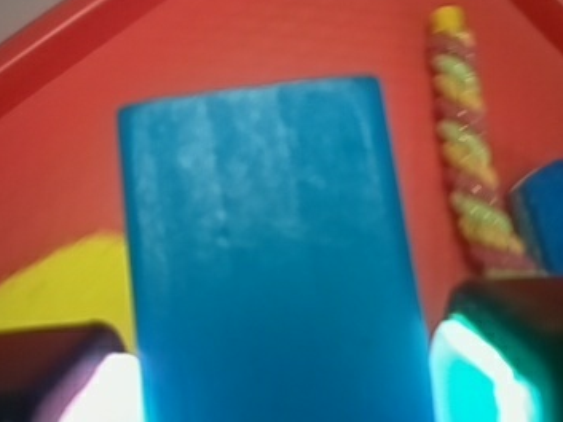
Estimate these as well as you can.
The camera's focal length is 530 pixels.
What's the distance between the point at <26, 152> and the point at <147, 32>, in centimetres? Roughly 6.8 centimetres in a straight line.
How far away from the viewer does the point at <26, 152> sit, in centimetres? Roughly 20.2 centimetres from the viewpoint.
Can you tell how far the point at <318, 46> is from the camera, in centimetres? Roughly 21.5 centimetres from the viewpoint.
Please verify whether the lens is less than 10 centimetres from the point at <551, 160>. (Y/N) N.
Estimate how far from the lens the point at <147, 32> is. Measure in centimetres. Approximately 21.1 centimetres.
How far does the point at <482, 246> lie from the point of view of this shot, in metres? Close to 0.198 metres.
